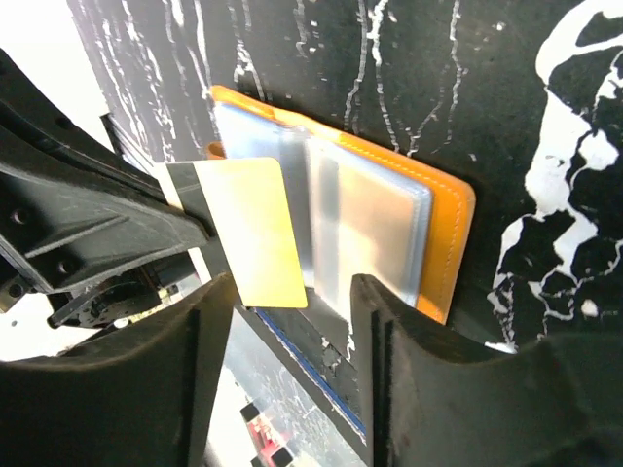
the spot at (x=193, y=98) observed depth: 262 millimeters
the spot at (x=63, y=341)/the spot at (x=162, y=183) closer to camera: The spot at (x=162, y=183)
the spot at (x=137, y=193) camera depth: 165 millimeters
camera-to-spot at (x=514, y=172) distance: 101 millimeters
